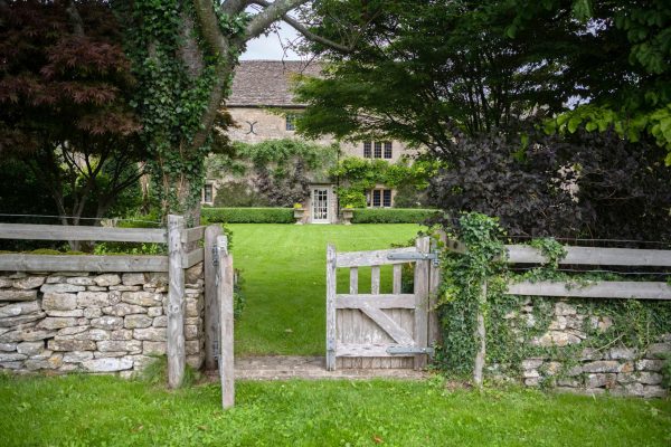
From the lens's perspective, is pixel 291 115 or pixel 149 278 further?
pixel 291 115

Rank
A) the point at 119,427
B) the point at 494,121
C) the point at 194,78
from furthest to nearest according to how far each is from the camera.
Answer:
the point at 494,121 > the point at 194,78 > the point at 119,427

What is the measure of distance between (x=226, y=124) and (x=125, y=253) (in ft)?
12.8

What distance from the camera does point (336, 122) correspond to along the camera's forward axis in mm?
9477

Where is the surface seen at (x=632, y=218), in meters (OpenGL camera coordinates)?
(3.81, 0.06, -6.30)

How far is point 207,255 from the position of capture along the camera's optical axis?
6133mm

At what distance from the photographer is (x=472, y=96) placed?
9.56 metres

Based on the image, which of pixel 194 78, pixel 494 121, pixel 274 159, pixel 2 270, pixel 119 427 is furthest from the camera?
pixel 274 159

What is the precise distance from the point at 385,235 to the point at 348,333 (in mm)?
14231

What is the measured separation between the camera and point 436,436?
14.4 feet

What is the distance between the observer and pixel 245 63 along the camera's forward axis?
104 feet

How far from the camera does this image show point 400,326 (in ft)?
20.0

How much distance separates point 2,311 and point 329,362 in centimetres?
369

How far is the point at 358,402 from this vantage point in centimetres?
503

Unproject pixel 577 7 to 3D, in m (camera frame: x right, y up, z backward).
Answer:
(2.38, 2.13, -4.83)

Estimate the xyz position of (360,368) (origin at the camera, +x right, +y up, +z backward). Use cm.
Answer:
(32, -182, -617)

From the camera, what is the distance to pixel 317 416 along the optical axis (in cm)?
471

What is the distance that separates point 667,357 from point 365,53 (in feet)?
22.8

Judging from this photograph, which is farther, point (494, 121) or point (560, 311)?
point (494, 121)

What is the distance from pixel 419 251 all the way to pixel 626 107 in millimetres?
2773

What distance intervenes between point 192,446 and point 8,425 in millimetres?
1746

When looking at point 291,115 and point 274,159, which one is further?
point 274,159

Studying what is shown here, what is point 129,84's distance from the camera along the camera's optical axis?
20.6ft
